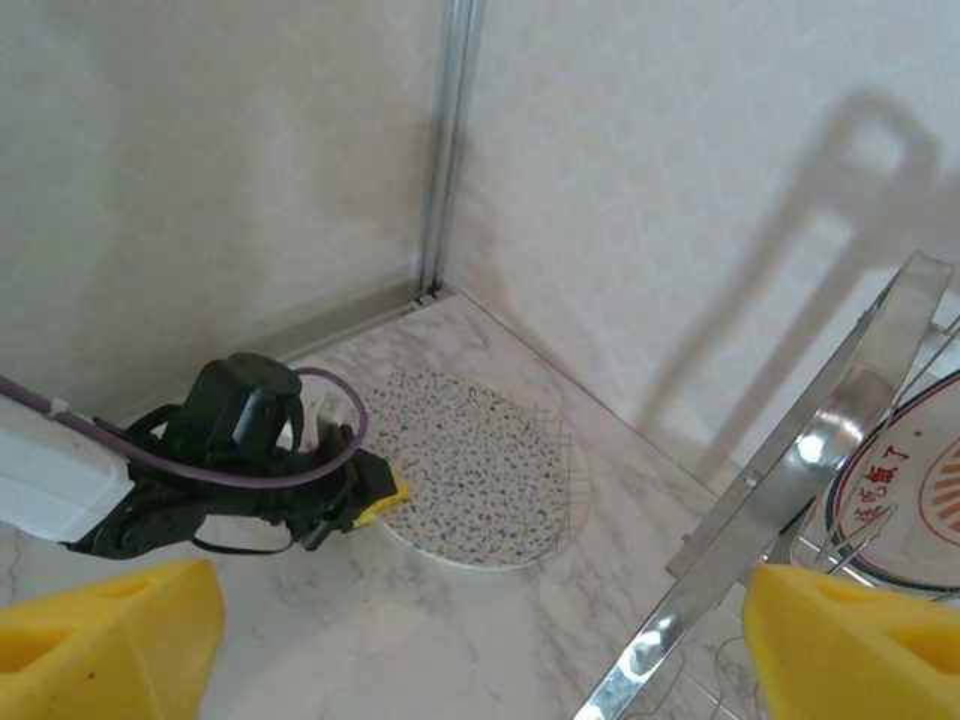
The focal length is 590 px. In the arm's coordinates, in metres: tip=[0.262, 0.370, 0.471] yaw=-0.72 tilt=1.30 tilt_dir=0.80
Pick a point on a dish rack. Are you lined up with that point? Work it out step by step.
Dish rack: at (768, 516)
Where the gripper would land, going straight down: below the picture
Offset right in the picture ≈ 0.144 m
Offset up in the picture ≈ 0.105 m
Picture right, in the arm's axes = (cos(yaw), sin(yaw)) = (cos(-0.72), sin(-0.72)) = (0.752, -0.659)
Picture up, in the arm's axes = (-sin(yaw), cos(yaw)) = (0.659, 0.752)
Move = offset right × picture right + offset up × picture up = 0.144 × (0.752, -0.659) + 0.105 × (0.659, 0.752) = (0.177, -0.016) m
Target = tip + move = (0.262, 0.370) + (0.177, -0.016) = (0.439, 0.354) m
Distance to move = √(0.177² + (-0.016)²) = 0.178 m
Lined up (within 0.02 m)? 0.178 ≥ 0.02, so no
